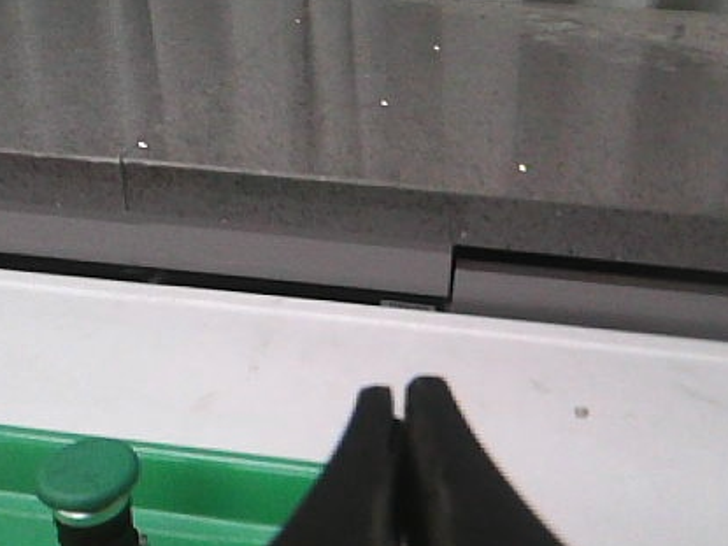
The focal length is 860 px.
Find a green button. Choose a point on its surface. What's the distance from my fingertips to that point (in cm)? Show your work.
Where the fingertips would meet: at (416, 448), depth: about 11.7 cm
Green button: at (90, 473), depth: about 34.1 cm
Forward = object depth - fingertip depth = 34.1 - 11.7 = 22.4 cm
Right of the fingertips: about -12.2 cm
Down from the fingertips: about 7.1 cm
Straight-line distance = sqrt(forward^2 + right^2 + down^2) = sqrt(22.4^2 + (-12.2)^2 + 7.1^2) = 26.5 cm
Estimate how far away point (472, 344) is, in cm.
56.8
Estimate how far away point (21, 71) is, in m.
0.738
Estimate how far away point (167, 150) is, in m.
0.595
